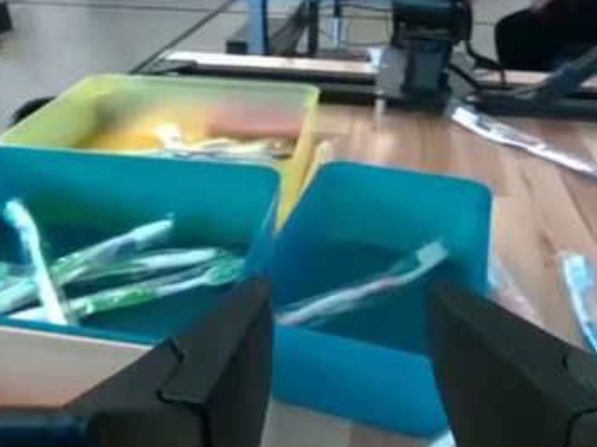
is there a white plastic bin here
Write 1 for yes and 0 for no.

0

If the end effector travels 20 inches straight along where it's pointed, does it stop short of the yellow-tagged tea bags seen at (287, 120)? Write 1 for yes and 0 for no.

I can't find the yellow-tagged tea bags in this picture.

